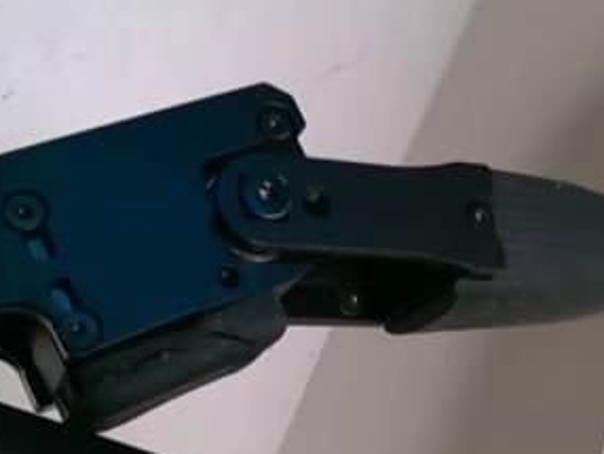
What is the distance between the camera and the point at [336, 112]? about 67.3 centimeters
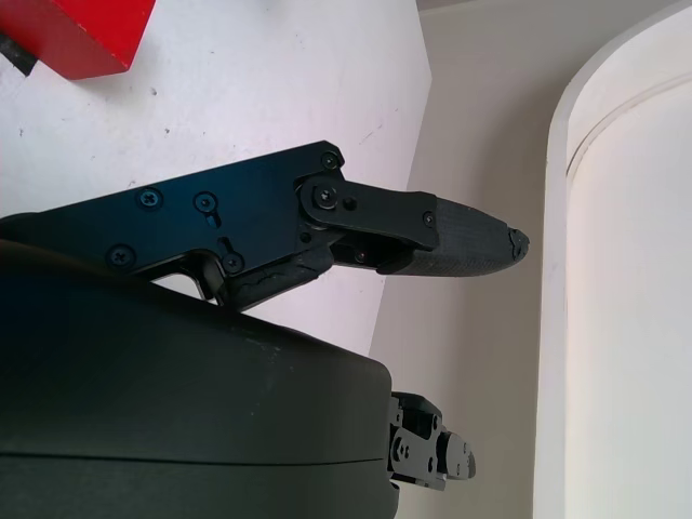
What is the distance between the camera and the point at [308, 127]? about 47.3 centimeters
